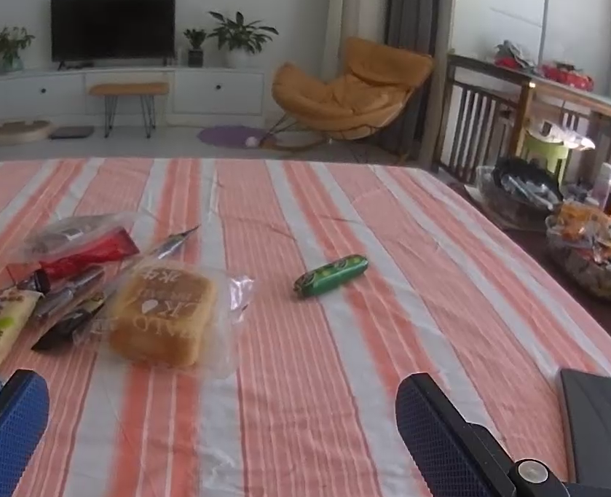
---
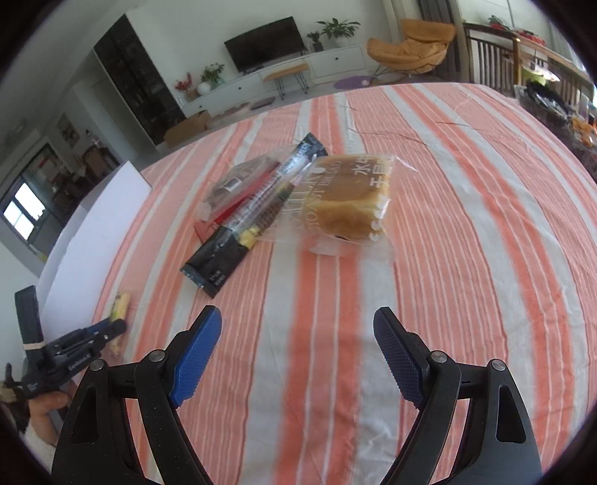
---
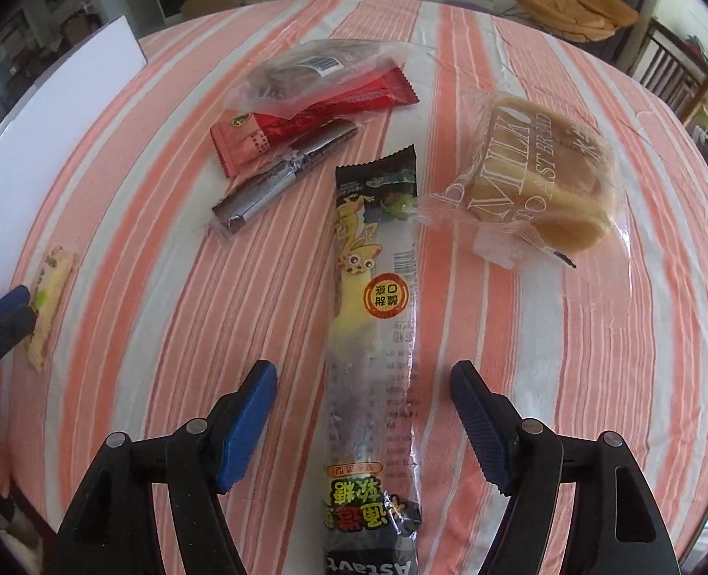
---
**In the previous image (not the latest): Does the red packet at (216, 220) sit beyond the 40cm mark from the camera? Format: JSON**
{"value": false}

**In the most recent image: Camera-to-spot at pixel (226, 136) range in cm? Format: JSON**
{"value_cm": 12.1}

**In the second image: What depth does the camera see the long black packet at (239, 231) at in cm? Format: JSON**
{"value_cm": 21.3}

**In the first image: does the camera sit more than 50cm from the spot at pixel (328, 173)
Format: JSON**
{"value": true}

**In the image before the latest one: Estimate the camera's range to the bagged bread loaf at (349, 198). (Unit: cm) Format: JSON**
{"value_cm": 15.3}

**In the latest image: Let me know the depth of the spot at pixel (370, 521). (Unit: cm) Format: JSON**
{"value_cm": 7.3}

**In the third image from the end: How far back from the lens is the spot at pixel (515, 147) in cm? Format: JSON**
{"value_cm": 180.8}

